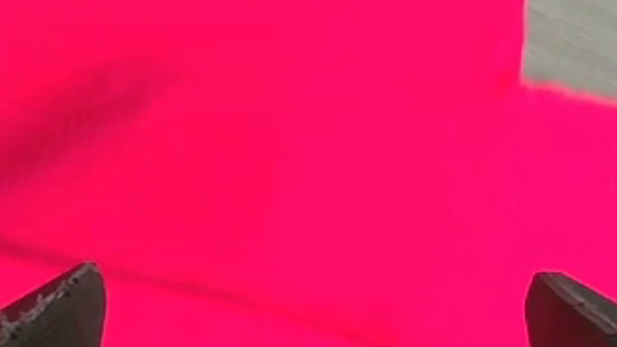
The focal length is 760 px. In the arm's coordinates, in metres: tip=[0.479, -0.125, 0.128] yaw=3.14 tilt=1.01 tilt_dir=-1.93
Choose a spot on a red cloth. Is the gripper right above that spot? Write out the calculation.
Red cloth: pixel (207, 62)
Going straight down, the gripper lands at: (165, 263)
Error right in the image: about 0.013 m
Error up in the image: about 0.066 m
Image right, in the arm's axes = (cos(yaw), sin(yaw)) = (cos(3.14), sin(3.14)) = (-1.000, 0.002)
Image up, in the arm's axes = (-sin(yaw), cos(yaw)) = (-0.002, -1.000)
Move = error right * image right + error up * image up = 0.013 * (-1.000, 0.002) + 0.066 * (-0.002, -1.000) = (-0.013, -0.066) m
Goal = tip + move = (0.479, -0.125) + (-0.013, -0.066) = (0.466, -0.191) m
Distance to move = sqrt((-0.013)^2 + (-0.066)^2) = 0.067 m
Lined up (within 0.02 m)? 0.067 >= 0.02, so no
